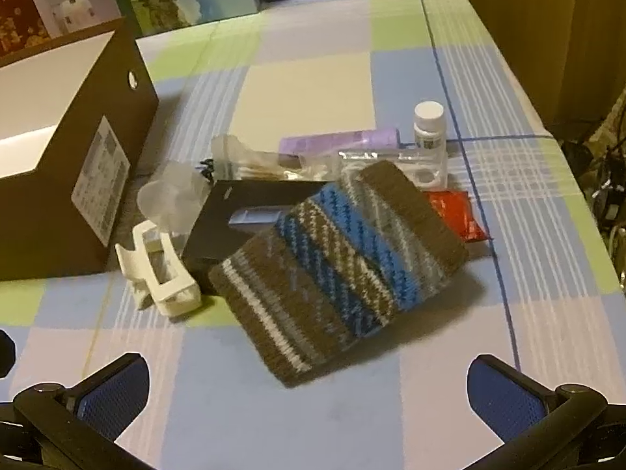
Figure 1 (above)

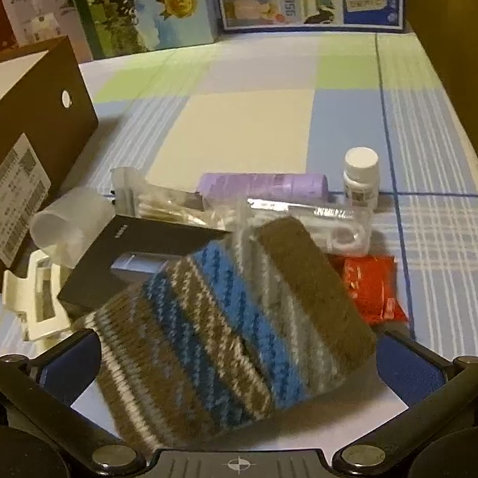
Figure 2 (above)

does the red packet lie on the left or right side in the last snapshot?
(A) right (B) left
A
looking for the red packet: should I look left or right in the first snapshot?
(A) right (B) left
A
